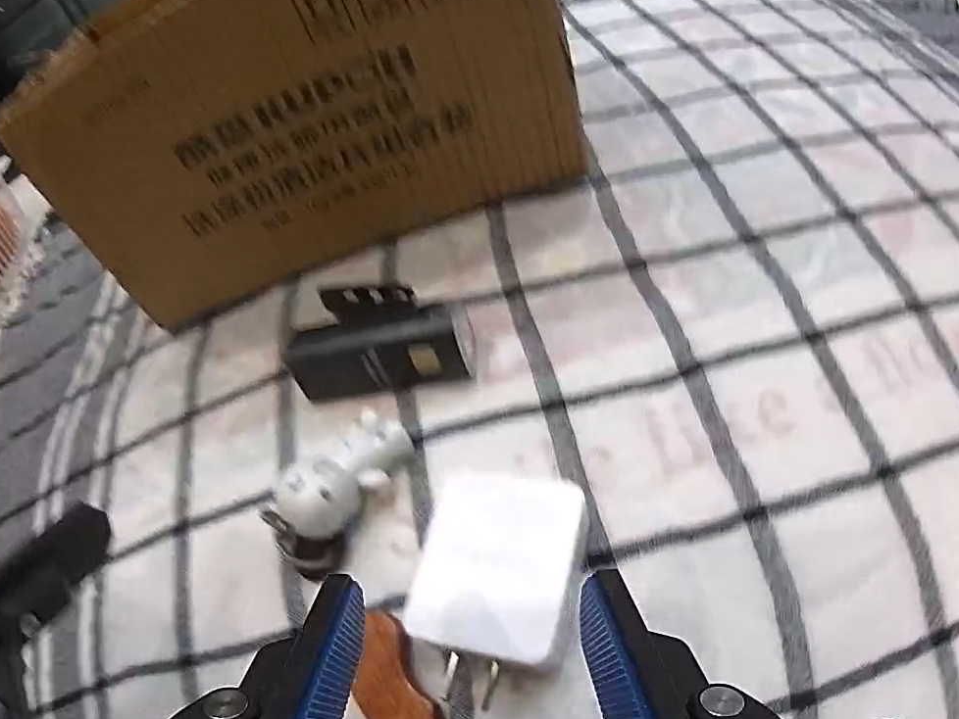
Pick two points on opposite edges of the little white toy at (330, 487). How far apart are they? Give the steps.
Physical span ≈ 5.9 cm
Edge pixels: (284, 557), (378, 416)
Span in the image = √((378 − 284)² + (557 − 416)²) = 169 px
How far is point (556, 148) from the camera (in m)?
0.245
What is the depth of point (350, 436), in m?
0.204
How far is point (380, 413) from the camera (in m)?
0.230
